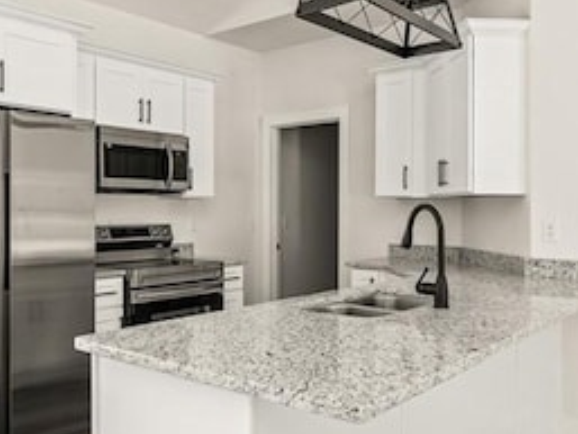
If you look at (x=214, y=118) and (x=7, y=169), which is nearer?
(x=7, y=169)

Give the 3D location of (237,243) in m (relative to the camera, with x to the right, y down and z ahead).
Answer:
(-0.45, 0.23, 5.43)

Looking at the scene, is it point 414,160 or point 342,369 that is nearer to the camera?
point 342,369

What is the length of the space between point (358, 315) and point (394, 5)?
1.09 metres

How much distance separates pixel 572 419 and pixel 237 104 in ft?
11.6

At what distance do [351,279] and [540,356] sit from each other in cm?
146

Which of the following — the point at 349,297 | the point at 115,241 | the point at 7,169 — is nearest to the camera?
the point at 349,297

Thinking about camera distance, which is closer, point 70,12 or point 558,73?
point 558,73

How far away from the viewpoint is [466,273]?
12.2 feet

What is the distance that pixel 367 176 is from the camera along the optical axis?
16.1 feet

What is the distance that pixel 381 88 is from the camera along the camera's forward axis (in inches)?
173

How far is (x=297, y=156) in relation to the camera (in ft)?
19.9

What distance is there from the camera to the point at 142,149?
4.31 metres

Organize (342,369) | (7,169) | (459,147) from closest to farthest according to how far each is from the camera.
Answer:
1. (342,369)
2. (7,169)
3. (459,147)

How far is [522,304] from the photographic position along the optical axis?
8.28 ft

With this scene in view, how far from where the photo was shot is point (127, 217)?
4.57m

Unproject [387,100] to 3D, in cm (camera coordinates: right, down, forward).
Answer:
(70, -83, 436)

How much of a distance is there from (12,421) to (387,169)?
279 centimetres

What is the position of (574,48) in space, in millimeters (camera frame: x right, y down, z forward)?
(1571, -929, 3399)

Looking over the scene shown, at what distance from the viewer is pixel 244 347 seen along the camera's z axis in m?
1.68

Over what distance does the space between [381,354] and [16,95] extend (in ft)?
8.25

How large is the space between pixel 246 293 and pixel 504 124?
2.76 meters

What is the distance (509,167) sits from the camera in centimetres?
358
